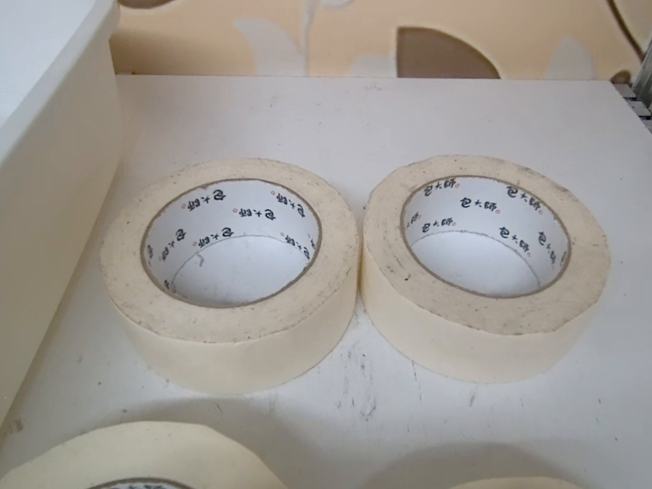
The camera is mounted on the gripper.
Looking at the roll at (487, 255), how wide is it? A rough figure will do. Don't use digits. one hundred five millimetres
The roll at (487, 255) — depth? A rough figure will do. Don't use digits. two hundred sixty-eight millimetres
